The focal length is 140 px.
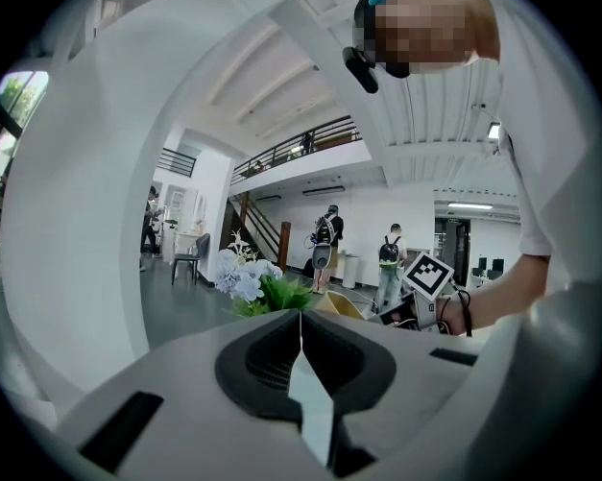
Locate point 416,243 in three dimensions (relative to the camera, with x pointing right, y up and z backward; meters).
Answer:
(2.406, -0.065, -2.570)

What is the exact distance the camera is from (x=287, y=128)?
5.46 metres

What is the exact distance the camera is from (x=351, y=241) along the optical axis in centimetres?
345.6

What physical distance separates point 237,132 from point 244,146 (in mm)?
695

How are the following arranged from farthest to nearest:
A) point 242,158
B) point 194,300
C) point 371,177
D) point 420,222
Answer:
point 242,158
point 371,177
point 420,222
point 194,300

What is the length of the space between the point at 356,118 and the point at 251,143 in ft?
20.87

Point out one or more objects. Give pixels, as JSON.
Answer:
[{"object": "container", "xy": [342, 305]}]

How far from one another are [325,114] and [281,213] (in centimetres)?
411.4

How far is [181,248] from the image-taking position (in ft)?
6.59

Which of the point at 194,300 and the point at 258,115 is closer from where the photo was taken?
the point at 194,300

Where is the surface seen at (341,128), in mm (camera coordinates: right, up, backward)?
(957, 2664, -2857)

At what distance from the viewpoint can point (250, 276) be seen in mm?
248

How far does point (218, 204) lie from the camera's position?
6.524ft

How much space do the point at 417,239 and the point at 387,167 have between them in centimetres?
159.4

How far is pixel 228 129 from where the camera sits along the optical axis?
16.314 feet

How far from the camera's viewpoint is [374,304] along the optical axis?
2223mm

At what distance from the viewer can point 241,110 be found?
14.951 ft

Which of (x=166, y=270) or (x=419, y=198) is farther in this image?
(x=419, y=198)
